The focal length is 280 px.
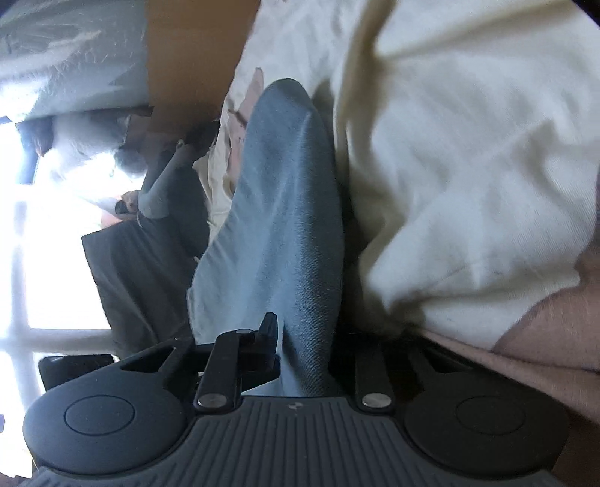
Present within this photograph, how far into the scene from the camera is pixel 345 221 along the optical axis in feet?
0.423

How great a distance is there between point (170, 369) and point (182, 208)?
72.7 centimetres

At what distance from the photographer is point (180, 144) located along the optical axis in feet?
2.478

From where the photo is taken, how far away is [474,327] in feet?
0.214

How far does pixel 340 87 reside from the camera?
11.1 cm

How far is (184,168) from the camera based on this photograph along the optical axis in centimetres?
69.9

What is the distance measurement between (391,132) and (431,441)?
10.2 cm

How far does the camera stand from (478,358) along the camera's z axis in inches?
2.47

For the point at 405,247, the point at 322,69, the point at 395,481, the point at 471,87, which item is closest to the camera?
the point at 395,481

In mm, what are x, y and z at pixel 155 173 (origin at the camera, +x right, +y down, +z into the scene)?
(-475, -258, 792)

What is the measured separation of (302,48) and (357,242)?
0.170m

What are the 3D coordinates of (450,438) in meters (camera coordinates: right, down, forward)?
(0.030, 0.037, 0.040)

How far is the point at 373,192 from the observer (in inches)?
4.32

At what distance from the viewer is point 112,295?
0.787 m

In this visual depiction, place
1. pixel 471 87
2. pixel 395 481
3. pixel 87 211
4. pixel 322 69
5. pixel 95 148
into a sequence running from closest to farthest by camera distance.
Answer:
pixel 395 481
pixel 471 87
pixel 322 69
pixel 95 148
pixel 87 211

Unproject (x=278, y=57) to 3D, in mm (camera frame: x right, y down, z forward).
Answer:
(-22, -195, 226)

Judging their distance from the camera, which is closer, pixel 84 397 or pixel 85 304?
pixel 84 397

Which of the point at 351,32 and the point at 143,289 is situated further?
the point at 143,289

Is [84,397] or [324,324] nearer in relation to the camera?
[84,397]

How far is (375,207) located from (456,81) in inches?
2.35

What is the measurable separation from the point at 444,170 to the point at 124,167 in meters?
0.994

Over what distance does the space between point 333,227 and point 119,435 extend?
9.3 centimetres

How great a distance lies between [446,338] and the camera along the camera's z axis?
7.6 cm
